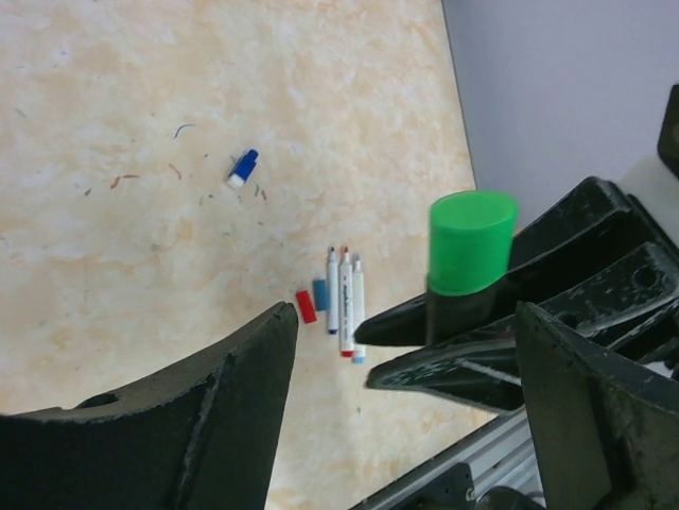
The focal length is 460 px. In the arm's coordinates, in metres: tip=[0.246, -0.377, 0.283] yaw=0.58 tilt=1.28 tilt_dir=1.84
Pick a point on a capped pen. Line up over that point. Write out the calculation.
Capped pen: pixel (470, 241)
Going straight down, the gripper lands at: (140, 354)
Offset right in the picture ≈ -0.002 m
Offset up in the picture ≈ 0.018 m
Picture right, in the arm's axes = (cos(yaw), sin(yaw)) = (cos(0.58), sin(0.58)) = (0.836, 0.548)
Picture up, in the arm's axes = (-sin(yaw), cos(yaw)) = (-0.548, 0.836)
Move = offset right · picture right + offset up · picture up = -0.002 · (0.836, 0.548) + 0.018 · (-0.548, 0.836) = (-0.012, 0.014) m
Target = tip + move = (0.246, -0.377) + (-0.012, 0.014) = (0.234, -0.363) m
Length of the move = √((-0.012)² + 0.014²) = 0.018 m
Lined up before moving (within 0.02 m)? 0.018 < 0.02, so yes
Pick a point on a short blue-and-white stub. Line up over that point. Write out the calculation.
Short blue-and-white stub: pixel (243, 167)
Going straight down, the gripper lands at: (140, 354)
Offset right in the picture ≈ 0.054 m
Offset up in the picture ≈ 0.163 m
Picture right, in the arm's axes = (cos(yaw), sin(yaw)) = (cos(0.58), sin(0.58)) = (0.836, 0.548)
Picture up, in the arm's axes = (-sin(yaw), cos(yaw)) = (-0.548, 0.836)
Move = offset right · picture right + offset up · picture up = 0.054 · (0.836, 0.548) + 0.163 · (-0.548, 0.836) = (-0.044, 0.166) m
Target = tip + move = (0.246, -0.377) + (-0.044, 0.166) = (0.202, -0.211) m
Length of the move = √((-0.044)² + 0.166²) = 0.172 m
Lined up before moving (within 0.02 m)? 0.172 ≥ 0.02, so no
